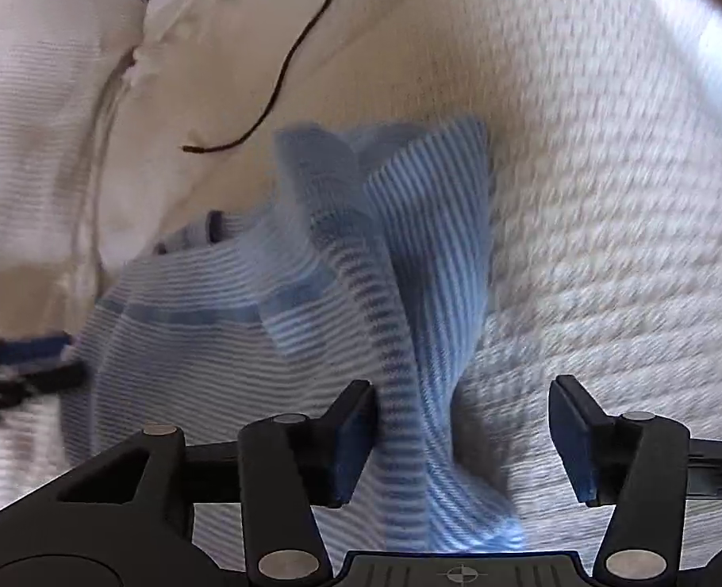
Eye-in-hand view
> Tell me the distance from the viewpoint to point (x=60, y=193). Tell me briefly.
Point (x=60, y=193) lies at roughly 64.0 cm from the camera.
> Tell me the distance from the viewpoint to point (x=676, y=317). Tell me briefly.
Point (x=676, y=317) lies at roughly 18.1 cm from the camera.
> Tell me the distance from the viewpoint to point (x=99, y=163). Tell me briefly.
Point (x=99, y=163) lies at roughly 66.4 cm from the camera.
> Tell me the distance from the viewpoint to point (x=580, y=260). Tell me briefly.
Point (x=580, y=260) lies at roughly 19.4 cm from the camera.
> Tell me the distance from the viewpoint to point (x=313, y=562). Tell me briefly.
Point (x=313, y=562) lies at roughly 6.2 cm from the camera.
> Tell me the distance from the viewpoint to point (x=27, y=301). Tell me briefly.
Point (x=27, y=301) lies at roughly 58.4 cm from the camera.
